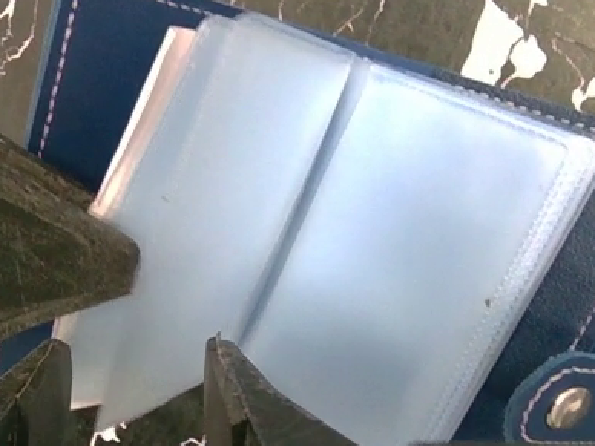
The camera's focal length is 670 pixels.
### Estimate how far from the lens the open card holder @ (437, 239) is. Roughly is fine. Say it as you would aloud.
fourteen centimetres

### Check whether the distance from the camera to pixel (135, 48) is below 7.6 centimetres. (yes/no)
no

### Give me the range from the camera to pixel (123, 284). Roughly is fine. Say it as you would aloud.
thirteen centimetres

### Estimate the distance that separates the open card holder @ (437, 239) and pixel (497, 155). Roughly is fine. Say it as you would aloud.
two centimetres

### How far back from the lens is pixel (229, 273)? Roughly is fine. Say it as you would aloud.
fifteen centimetres

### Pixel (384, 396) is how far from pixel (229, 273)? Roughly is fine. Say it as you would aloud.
four centimetres

